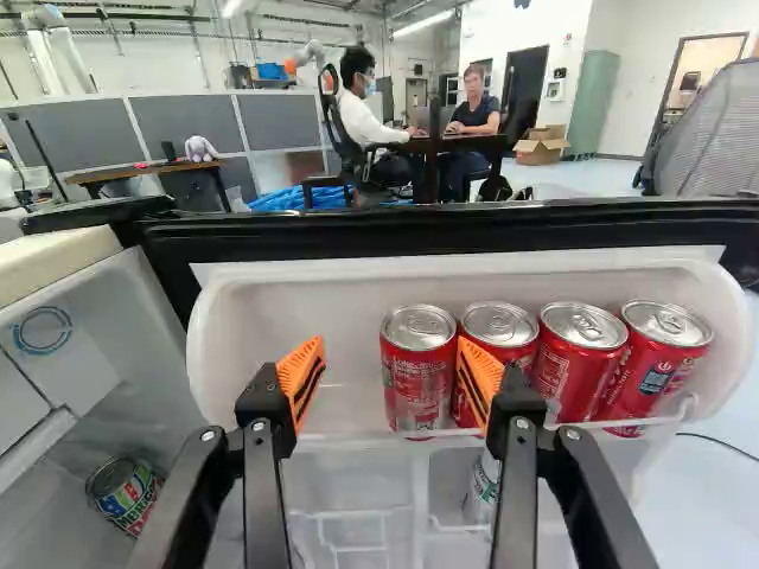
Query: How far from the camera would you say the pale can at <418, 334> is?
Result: About 7.7 inches from the camera.
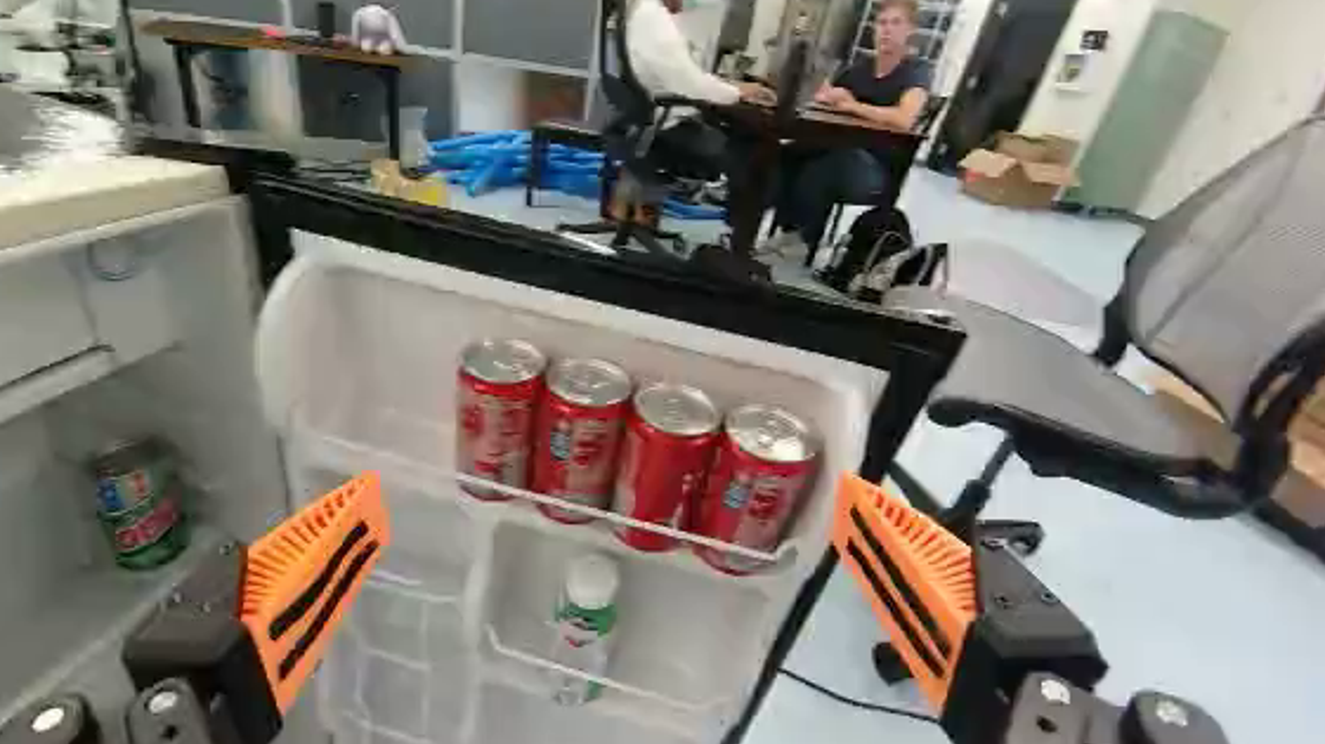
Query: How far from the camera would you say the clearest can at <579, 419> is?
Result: About 13.4 inches from the camera.
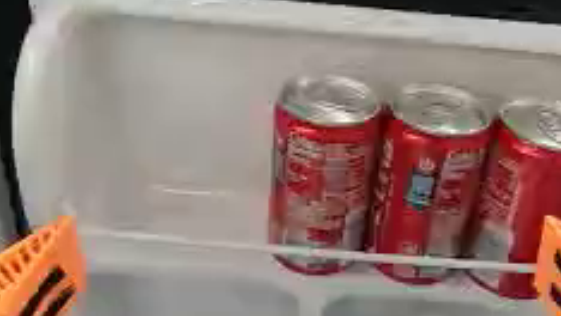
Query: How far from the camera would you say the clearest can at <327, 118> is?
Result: About 11.2 inches from the camera.
